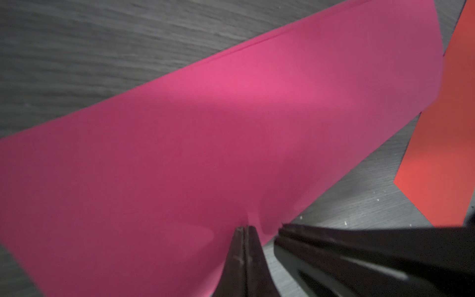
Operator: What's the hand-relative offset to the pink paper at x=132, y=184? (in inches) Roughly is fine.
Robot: 2 inches to the left, 2 inches up, 0 inches back
